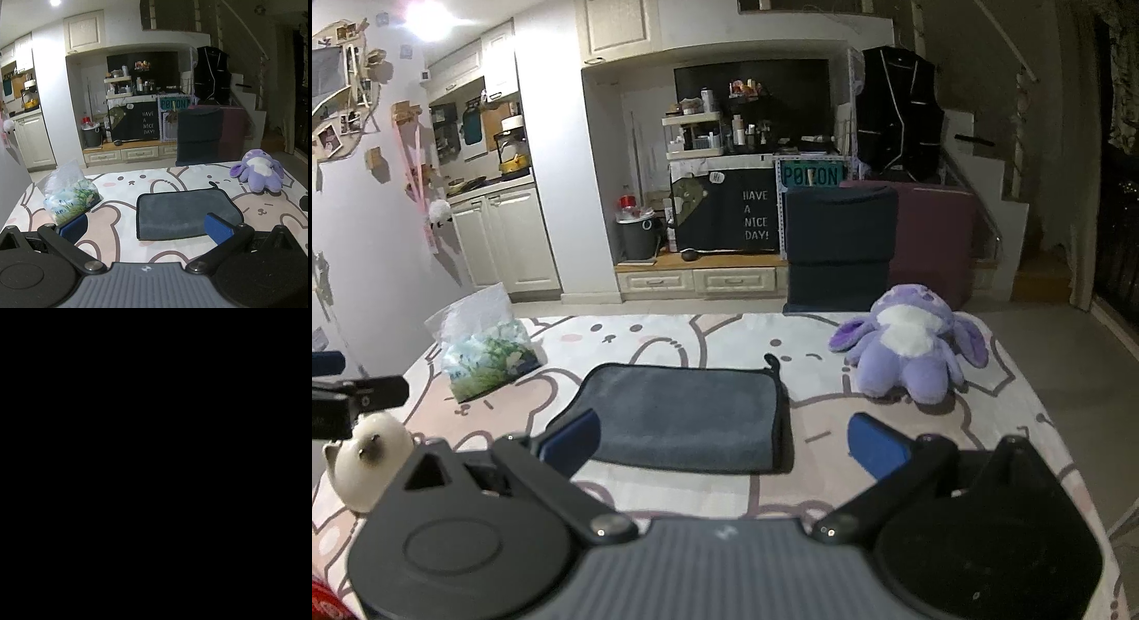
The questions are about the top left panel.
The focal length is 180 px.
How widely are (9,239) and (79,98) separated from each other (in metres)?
2.357

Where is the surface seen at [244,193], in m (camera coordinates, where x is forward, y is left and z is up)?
(0.552, -0.321, -0.129)

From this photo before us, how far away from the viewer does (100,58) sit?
2065mm

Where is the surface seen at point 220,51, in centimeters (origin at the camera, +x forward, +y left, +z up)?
(171.8, -78.0, 122.1)

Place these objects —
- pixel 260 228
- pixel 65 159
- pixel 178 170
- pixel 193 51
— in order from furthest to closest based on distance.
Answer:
pixel 65 159 > pixel 193 51 > pixel 178 170 > pixel 260 228

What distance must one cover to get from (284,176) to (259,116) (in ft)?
6.296

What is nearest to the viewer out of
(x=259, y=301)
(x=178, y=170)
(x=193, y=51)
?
(x=259, y=301)

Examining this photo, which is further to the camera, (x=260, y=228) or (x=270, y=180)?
(x=270, y=180)

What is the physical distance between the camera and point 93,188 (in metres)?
0.522

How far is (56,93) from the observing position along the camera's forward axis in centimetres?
178.0

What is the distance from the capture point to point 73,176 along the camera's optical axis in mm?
499

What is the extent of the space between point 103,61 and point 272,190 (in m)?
2.361

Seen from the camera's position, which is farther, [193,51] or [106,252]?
[193,51]

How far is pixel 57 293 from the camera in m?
0.036

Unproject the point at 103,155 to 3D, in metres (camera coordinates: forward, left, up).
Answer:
(2.202, 0.642, -0.007)

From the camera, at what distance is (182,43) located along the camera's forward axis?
5.515 feet

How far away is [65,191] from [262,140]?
8.894ft

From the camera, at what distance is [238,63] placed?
72.98 inches

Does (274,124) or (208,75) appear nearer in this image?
(208,75)

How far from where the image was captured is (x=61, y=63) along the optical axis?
1.626 metres

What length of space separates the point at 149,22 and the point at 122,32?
327mm

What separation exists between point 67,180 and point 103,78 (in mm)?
2102

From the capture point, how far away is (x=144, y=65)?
1891 millimetres
